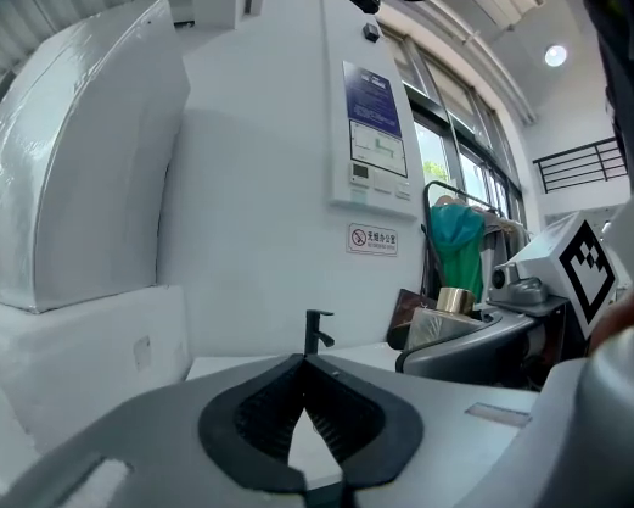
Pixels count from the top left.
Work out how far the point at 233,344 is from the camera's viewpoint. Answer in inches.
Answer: Close to 19.5 in.
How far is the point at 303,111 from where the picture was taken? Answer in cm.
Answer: It's about 64.9 cm away.
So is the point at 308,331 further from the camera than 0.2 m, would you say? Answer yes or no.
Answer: yes
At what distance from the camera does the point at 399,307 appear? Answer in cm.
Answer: It's about 71.2 cm away.
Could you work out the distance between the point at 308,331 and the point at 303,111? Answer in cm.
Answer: My estimate is 81.5 cm.
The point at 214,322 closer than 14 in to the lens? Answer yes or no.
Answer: no
